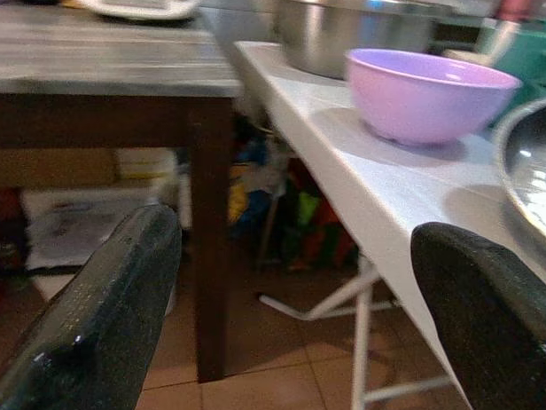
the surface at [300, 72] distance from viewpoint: 53.9 cm
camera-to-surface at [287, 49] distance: 56.6 cm
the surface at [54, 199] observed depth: 95.4 cm
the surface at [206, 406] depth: 81.8 cm
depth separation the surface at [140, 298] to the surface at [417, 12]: 39.3 cm
